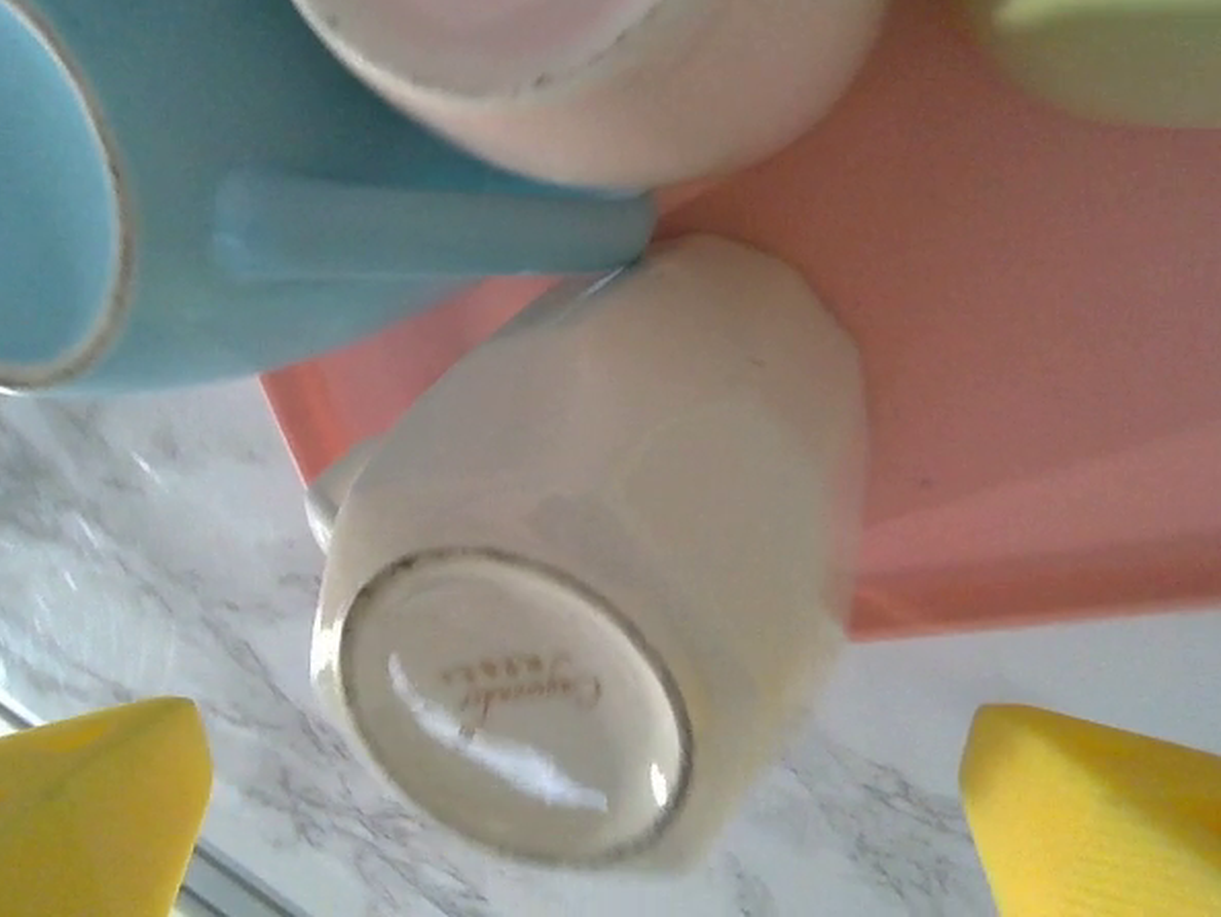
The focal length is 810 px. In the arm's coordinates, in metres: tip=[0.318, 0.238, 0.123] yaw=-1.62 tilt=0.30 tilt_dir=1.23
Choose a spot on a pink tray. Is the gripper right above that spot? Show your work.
Pink tray: at (991, 342)
Spot straight below the gripper: (584, 742)
Offset right in the picture ≈ 0.056 m
Offset up in the picture ≈ 0.026 m
Picture right, in the arm's axes = (cos(yaw), sin(yaw)) = (cos(-1.62), sin(-1.62)) = (-0.049, -0.999)
Picture up, in the arm's axes = (-sin(yaw), cos(yaw)) = (0.999, -0.049)
Move = offset right × picture right + offset up × picture up = 0.056 × (-0.049, -0.999) + 0.026 × (0.999, -0.049) = (0.023, -0.057) m
Goal = tip + move = (0.318, 0.238) + (0.023, -0.057) = (0.341, 0.181) m
Distance to move = √(0.023² + (-0.057)²) = 0.061 m
Lined up (within 0.02 m)? 0.061 ≥ 0.02, so no
